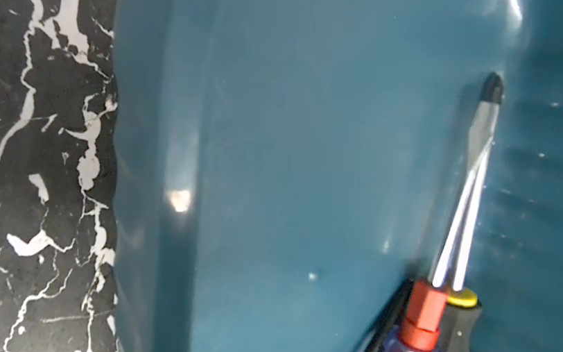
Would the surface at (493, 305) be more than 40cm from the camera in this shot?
no

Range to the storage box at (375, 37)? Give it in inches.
The camera sees the storage box at (375, 37) at a depth of 6.5in.

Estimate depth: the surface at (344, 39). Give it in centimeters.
The distance between the lens and the surface at (344, 39) is 16.2cm.

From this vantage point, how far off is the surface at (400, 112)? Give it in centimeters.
The surface at (400, 112) has a depth from the camera of 17.9cm.

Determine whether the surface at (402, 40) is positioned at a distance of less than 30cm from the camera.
yes

